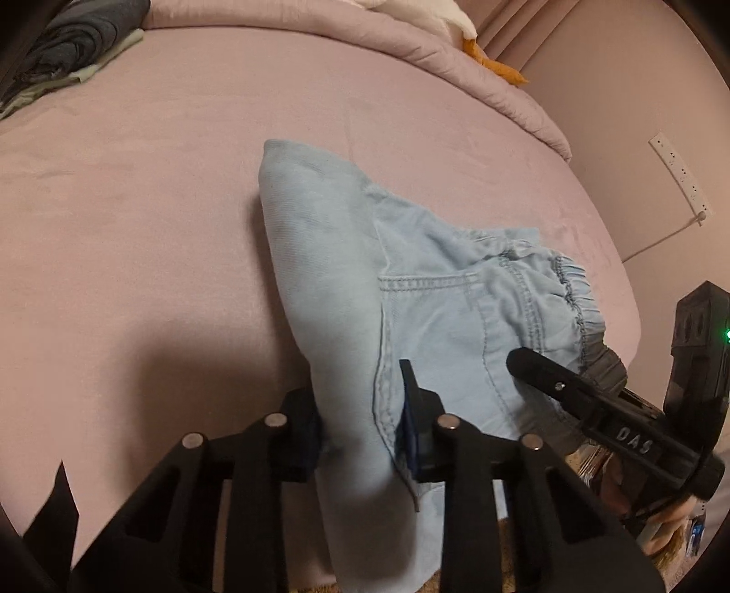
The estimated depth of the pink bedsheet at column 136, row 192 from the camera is one hundred sixteen millimetres.
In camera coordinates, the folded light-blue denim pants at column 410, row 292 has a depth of one hundred fifty-one millimetres.
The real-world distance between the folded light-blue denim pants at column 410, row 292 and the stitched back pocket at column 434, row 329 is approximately twenty-four millimetres.
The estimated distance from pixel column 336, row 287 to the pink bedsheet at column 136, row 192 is one hundred forty-one millimetres.
